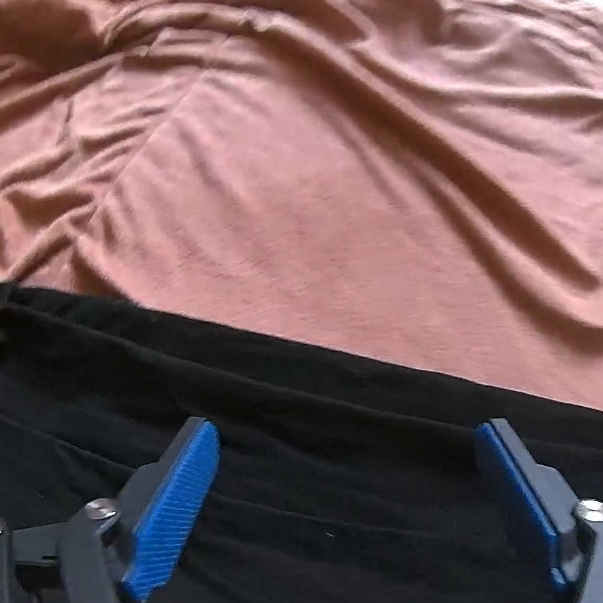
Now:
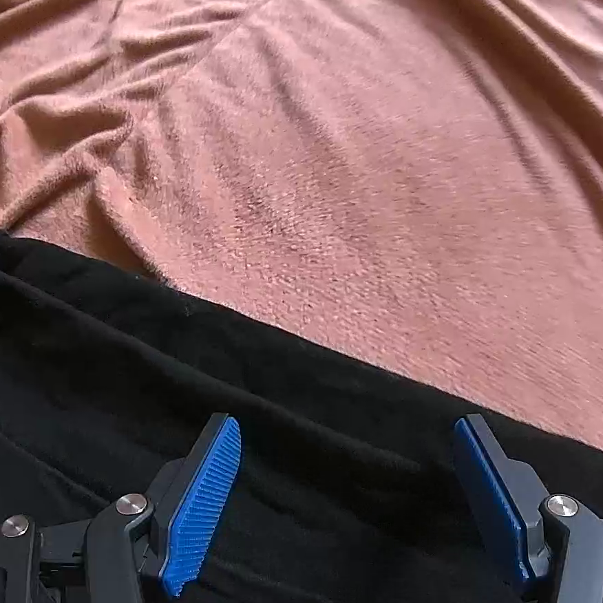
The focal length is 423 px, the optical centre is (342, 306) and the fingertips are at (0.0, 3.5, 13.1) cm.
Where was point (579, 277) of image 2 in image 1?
[436, 264]
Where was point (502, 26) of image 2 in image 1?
[361, 89]
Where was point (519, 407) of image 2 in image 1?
[397, 359]
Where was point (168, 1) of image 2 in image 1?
[108, 101]
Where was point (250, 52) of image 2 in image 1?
[175, 139]
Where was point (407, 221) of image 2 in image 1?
[296, 245]
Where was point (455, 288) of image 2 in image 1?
[335, 285]
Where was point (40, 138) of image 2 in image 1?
[28, 216]
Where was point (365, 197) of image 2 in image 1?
[266, 233]
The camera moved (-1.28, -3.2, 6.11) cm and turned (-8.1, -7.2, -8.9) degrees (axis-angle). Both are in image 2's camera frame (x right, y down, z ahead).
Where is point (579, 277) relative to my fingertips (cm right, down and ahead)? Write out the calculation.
Same point in image 1: (436, 264)
Lens distortion: too large to triangulate
Estimated depth ≈ 15.4 cm
Right of the camera ≈ 9.8 cm
Down from the camera ≈ -1.2 cm
From the fingertips = (right, down, depth) − fingertips = (9.8, -1.2, 15.4) − (0.0, 3.5, 13.1) = (9.8, -4.7, 2.3) cm
Between the fingers? no
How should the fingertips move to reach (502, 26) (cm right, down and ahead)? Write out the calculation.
Same point in image 1: (361, 89)
Lens distortion: too large to triangulate
Estimated depth ≈ 17.9 cm
Right of the camera ≈ 8.7 cm
Down from the camera ≈ -15.1 cm
From the fingertips = (right, down, depth) − fingertips = (8.7, -15.1, 17.9) − (0.0, 3.5, 13.1) = (8.7, -18.6, 4.8) cm
Between the fingers? no
